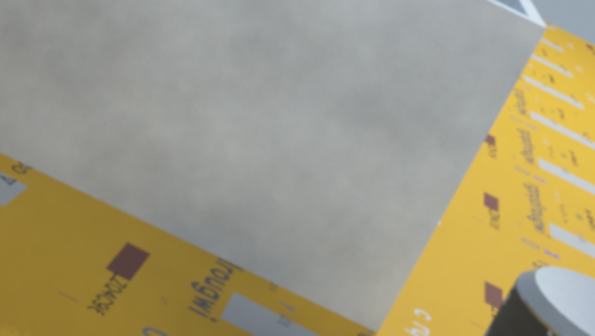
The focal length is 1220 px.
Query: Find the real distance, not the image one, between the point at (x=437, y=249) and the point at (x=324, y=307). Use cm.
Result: 17.0 cm
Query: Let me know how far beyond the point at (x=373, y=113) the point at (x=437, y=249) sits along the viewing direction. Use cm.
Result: 18.5 cm
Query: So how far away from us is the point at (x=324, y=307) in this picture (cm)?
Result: 60.1 cm
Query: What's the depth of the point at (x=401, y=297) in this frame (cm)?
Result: 65.8 cm
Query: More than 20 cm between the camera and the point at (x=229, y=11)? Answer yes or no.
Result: Yes
